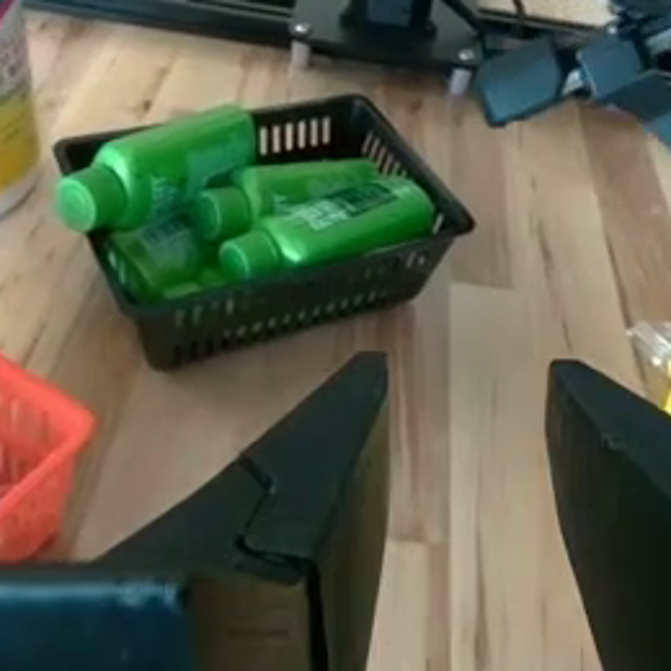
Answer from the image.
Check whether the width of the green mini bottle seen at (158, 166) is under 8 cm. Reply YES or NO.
YES
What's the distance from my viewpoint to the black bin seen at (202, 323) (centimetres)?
33.0 cm
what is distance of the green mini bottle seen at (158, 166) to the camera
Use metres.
0.335 m
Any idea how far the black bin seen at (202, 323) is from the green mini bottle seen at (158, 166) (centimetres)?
6.6 cm
